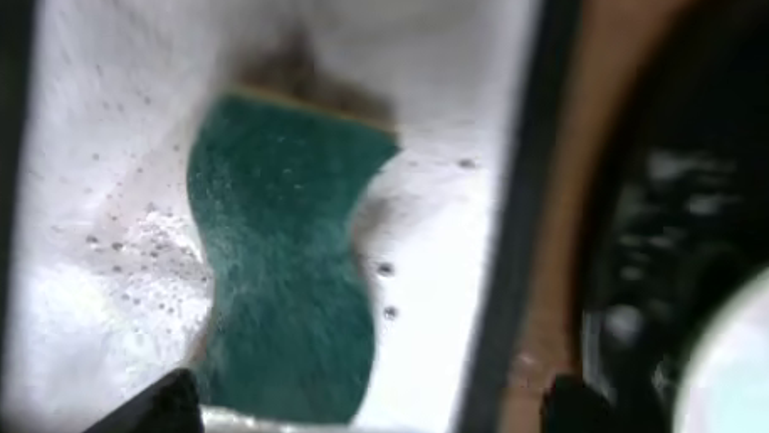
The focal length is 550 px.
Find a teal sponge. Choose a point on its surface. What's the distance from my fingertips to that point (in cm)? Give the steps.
Where the fingertips would meet: at (365, 400), depth ≈ 9.5 cm
Teal sponge: at (292, 247), depth ≈ 19.3 cm
Ahead = object depth − fingertip depth = 19.3 − 9.5 = 9.8 cm
Right of the fingertips ≈ -2.7 cm
Down from the fingertips ≈ -1.9 cm
Total distance = √(ahead² + right² + down²) = √(9.8² + (-2.7)² + (-1.9)²) = 10.3 cm
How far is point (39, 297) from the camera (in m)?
0.194
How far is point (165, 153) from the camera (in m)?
0.196
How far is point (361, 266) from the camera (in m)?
0.215
